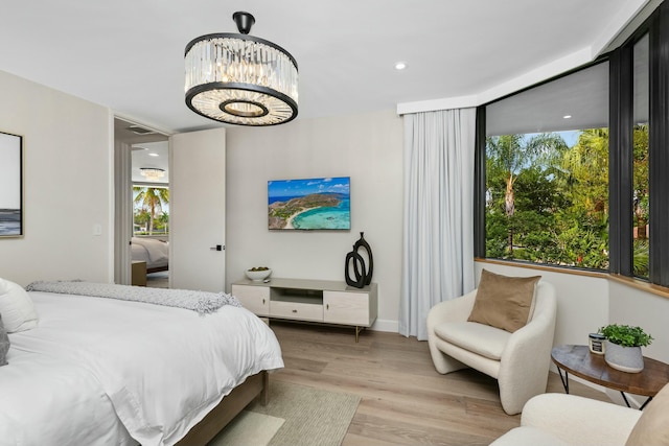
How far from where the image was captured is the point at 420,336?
10.9ft

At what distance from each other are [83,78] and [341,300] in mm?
2994

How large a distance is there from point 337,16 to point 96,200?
2922mm

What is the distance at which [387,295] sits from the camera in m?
3.62

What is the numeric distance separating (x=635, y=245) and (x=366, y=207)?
223 cm

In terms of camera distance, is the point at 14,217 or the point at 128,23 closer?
the point at 128,23

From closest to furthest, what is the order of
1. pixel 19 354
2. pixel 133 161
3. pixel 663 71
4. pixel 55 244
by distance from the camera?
pixel 19 354, pixel 663 71, pixel 55 244, pixel 133 161

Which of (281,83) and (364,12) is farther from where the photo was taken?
(364,12)

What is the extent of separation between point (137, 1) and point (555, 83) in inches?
121

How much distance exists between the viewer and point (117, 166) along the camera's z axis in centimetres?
475

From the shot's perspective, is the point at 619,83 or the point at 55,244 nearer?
the point at 619,83

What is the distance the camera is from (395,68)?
8.66ft

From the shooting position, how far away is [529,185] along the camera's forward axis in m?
2.93

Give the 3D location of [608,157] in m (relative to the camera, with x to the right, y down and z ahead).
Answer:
(1.94, -0.47, 2.34)

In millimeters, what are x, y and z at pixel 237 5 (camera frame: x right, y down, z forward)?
(-542, -1219, 1852)

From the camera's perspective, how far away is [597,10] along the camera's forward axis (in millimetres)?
1936

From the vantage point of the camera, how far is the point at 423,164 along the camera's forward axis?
3.39 m

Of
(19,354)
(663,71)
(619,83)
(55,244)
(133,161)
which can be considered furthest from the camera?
(133,161)

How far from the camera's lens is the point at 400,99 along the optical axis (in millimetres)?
3307

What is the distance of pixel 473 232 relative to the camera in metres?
3.24

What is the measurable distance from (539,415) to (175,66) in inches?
123

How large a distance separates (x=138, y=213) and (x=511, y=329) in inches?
398

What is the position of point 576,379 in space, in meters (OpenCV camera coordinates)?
(1.80, 1.17, 2.46)
